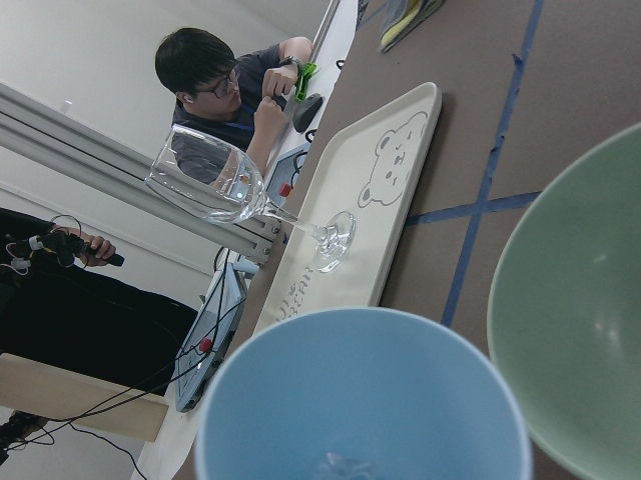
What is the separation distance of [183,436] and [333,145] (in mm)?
711

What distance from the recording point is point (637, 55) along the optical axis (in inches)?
10.49

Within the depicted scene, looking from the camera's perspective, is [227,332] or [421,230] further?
[227,332]

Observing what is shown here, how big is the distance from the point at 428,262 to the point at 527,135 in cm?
11.1

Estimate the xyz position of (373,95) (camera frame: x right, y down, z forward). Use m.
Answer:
(0.066, -0.186, 0.587)

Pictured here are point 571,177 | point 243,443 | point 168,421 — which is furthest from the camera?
point 168,421

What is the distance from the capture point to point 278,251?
0.625m

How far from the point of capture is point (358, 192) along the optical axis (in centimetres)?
49.9

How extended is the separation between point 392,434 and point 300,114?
1.034 meters

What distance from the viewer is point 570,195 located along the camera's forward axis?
0.206m

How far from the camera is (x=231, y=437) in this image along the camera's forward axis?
16.3cm

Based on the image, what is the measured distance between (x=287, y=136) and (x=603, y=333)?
1083 mm

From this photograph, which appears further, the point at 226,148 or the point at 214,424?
the point at 226,148

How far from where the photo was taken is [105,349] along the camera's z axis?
129.3cm

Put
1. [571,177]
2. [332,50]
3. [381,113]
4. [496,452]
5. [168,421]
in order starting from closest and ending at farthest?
[496,452]
[571,177]
[381,113]
[168,421]
[332,50]

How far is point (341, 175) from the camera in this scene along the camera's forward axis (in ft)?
1.837

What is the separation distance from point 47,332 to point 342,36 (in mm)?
1104

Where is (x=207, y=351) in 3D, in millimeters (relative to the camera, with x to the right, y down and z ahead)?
(-230, 221, 947)

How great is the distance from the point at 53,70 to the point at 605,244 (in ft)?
8.570

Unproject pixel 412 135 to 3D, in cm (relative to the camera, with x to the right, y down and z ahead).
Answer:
(8.8, -10.4, 44.9)

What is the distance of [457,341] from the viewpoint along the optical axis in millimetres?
162

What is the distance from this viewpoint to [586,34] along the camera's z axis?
1.013ft

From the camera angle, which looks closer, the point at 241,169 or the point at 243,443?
the point at 243,443
